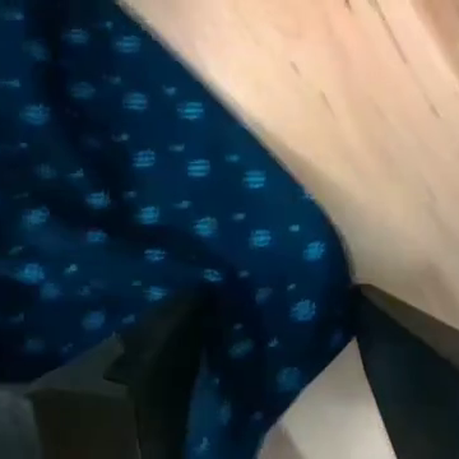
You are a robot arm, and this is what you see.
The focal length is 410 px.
move needed by the fingertips to reach the navy cloth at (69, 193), gripper frame
(in centimetres) Roughly is fine. Just the number. Positive means left and down and forward.
(+5, -3, +0)
